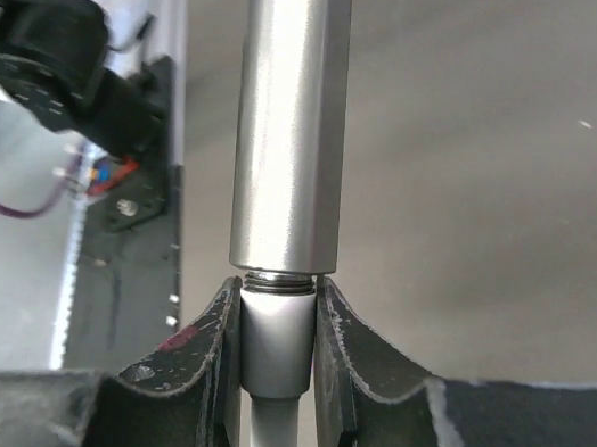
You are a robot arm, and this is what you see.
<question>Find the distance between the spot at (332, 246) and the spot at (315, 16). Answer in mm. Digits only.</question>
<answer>64</answer>
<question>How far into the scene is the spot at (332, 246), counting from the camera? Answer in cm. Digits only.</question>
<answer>12.9</answer>
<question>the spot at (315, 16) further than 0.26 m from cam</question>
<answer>nope</answer>
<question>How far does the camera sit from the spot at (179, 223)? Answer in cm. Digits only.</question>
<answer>37.0</answer>
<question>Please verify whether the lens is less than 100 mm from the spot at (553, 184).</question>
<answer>nope</answer>
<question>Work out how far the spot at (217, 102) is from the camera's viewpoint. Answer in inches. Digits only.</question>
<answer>16.4</answer>
